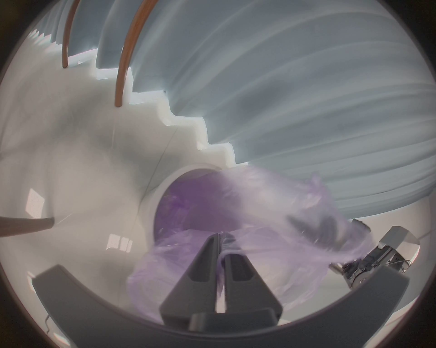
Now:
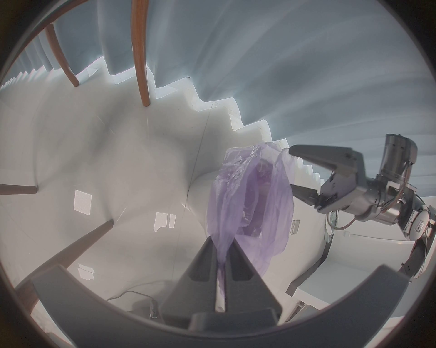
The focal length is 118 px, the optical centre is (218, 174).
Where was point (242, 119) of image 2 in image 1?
[208, 138]
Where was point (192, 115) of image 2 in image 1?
[160, 127]
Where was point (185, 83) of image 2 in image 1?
[160, 96]
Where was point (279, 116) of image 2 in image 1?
[243, 141]
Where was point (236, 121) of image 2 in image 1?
[201, 141]
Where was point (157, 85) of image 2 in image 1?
[133, 90]
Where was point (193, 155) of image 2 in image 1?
[153, 166]
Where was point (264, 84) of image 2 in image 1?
[231, 107]
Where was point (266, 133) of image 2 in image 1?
[230, 156]
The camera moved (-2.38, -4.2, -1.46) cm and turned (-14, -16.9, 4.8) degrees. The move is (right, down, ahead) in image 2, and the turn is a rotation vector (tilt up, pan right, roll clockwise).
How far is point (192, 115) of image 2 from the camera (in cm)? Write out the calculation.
In image 1: (160, 127)
Lens distortion: too large to triangulate
Estimated depth ≈ 41.6 cm
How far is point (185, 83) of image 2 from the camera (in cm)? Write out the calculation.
In image 1: (160, 96)
Lens distortion: too large to triangulate
Estimated depth ≈ 40.1 cm
